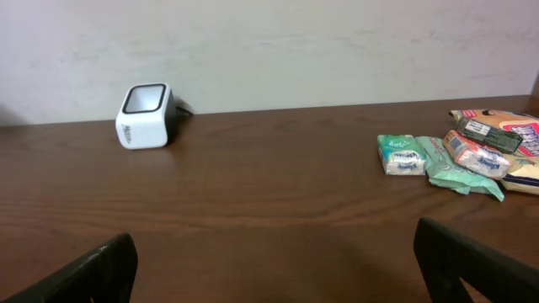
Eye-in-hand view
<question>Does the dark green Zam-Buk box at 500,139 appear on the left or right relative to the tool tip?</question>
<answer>From the hand's current position, the dark green Zam-Buk box at 500,139 is to the right.</answer>
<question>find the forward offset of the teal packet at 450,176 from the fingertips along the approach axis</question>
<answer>Projected onto the approach axis, the distance from the fingertips to the teal packet at 450,176 comes to 23.0 cm.</answer>
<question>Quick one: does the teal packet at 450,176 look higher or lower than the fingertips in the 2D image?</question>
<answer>The teal packet at 450,176 is higher in the 2D image.</answer>
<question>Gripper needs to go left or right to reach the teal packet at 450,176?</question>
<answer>The teal packet at 450,176 is positioned to the gripper's right.</answer>
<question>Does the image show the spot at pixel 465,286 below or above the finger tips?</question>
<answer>In the image, the spot at pixel 465,286 is below the finger tips.</answer>
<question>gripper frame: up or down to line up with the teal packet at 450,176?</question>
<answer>In the gripper frame, the vertical direction toward the teal packet at 450,176 is down.</answer>
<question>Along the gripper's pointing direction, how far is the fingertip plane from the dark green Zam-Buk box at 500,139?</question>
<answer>Looking down the gripper's axis, the fingertips are behind the dark green Zam-Buk box at 500,139 by 25.0 cm.</answer>
